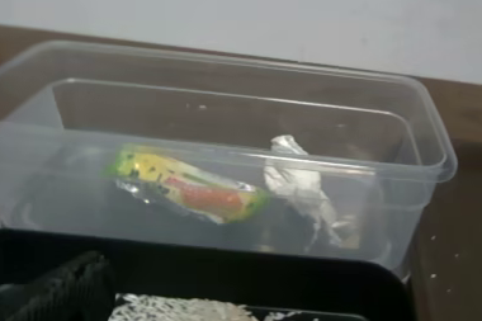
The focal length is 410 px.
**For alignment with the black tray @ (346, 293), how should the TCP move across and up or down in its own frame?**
1.2 in to the right, 5.6 in down.

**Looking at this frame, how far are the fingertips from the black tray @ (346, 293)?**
7.5 in.

